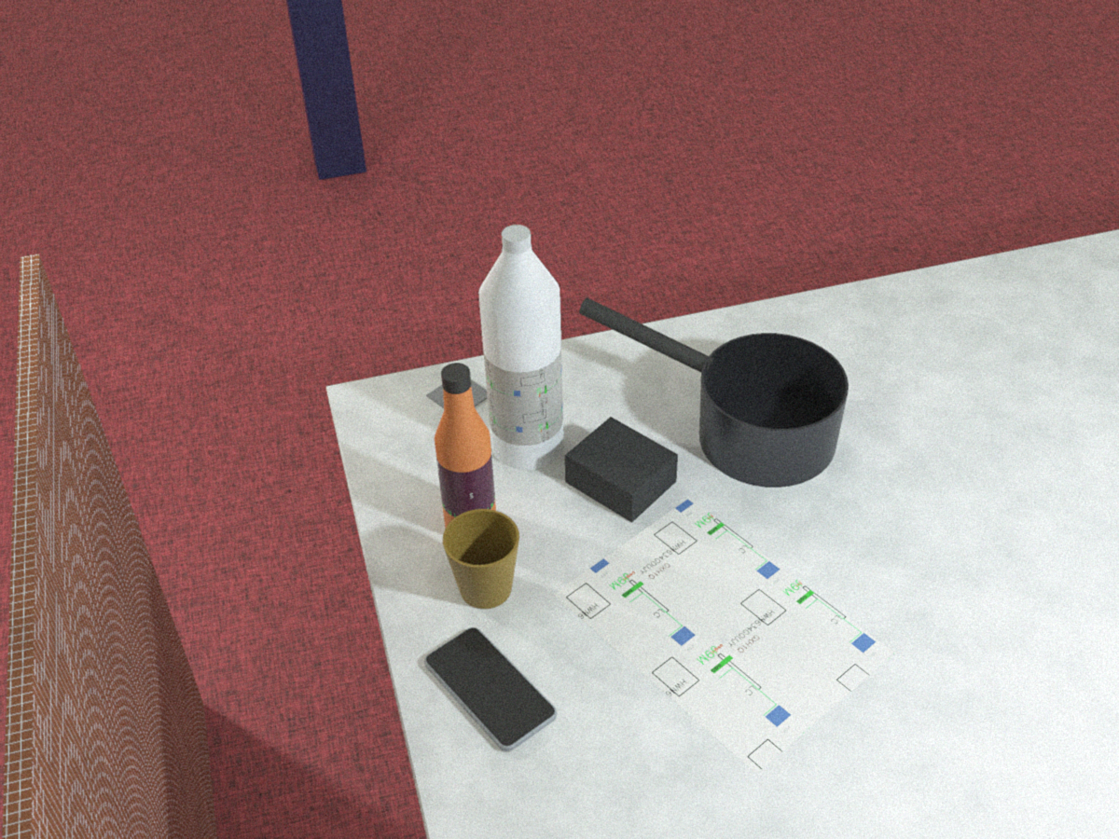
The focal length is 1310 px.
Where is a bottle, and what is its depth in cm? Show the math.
Position in the image: (462, 448)
Endpoints: (436, 447), (489, 440)
Apparent size = sqrt((489 - 436)^2 + (447 - 440)^2) = 53 px
Real size: about 5.7 cm
Distance = focal length * real size / apparent size = 1310 * 5.7 / 53 = 140.9 cm
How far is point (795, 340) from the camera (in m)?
1.580
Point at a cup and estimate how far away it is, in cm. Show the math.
Position in the image: (482, 546)
Endpoints: (472, 511), (502, 603)
Apparent size = sqrt((502 - 472)^2 + (603 - 511)^2) = 97 px
Real size: about 10.3 cm
Distance = focal length * real size / apparent size = 1310 * 10.3 / 97 = 139.1 cm
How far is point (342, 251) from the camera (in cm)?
290.3
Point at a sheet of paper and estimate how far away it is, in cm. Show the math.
Position in the image: (725, 632)
Endpoints: (629, 540), (825, 714)
Apparent size = sqrt((825 - 629)^2 + (714 - 540)^2) = 262 px
Real size: about 29.3 cm
Distance = focal length * real size / apparent size = 1310 * 29.3 / 262 = 146.5 cm
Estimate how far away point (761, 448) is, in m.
1.488
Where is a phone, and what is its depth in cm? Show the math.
Position in the image: (490, 689)
Endpoints: (465, 710), (515, 665)
Apparent size = sqrt((515 - 465)^2 + (710 - 665)^2) = 67 px
Real size: about 6.9 cm
Distance = focal length * real size / apparent size = 1310 * 6.9 / 67 = 134.9 cm
